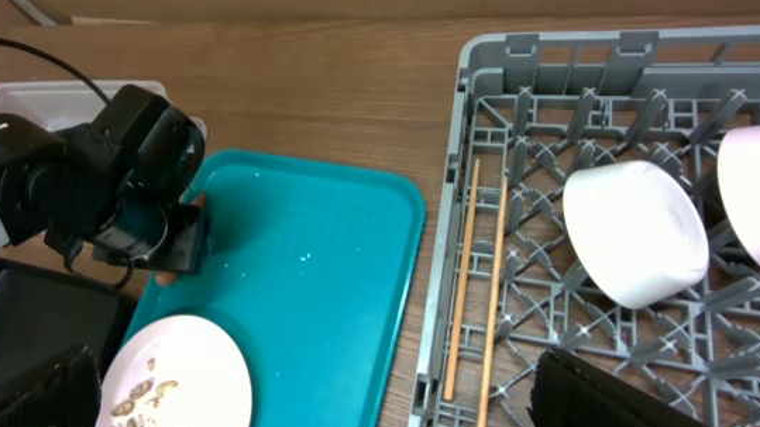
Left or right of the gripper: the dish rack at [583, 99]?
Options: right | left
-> right
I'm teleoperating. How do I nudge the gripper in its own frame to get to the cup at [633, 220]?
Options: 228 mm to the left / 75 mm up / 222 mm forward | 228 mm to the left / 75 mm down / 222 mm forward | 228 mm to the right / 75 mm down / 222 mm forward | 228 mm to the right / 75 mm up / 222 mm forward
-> 228 mm to the right / 75 mm down / 222 mm forward
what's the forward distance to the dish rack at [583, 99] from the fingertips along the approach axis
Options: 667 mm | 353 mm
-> 353 mm
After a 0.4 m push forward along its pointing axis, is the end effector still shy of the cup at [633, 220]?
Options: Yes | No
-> No
